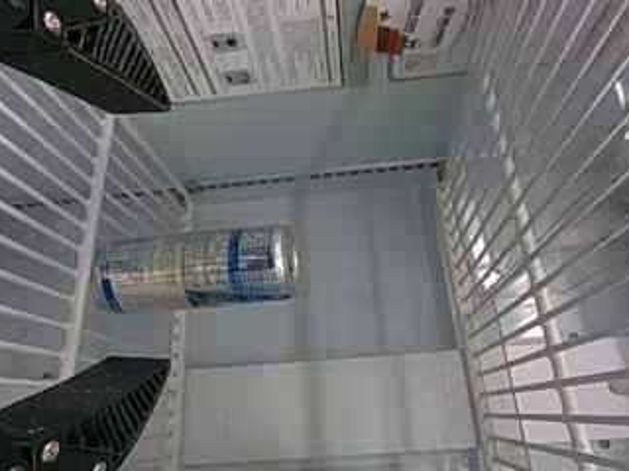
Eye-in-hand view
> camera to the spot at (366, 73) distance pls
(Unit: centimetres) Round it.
33 centimetres.
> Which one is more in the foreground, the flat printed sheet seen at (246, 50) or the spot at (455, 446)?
The flat printed sheet seen at (246, 50).
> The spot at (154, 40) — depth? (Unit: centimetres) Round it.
29 centimetres.
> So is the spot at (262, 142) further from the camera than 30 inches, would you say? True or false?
False.
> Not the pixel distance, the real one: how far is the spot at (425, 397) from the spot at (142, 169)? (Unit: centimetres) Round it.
32 centimetres.
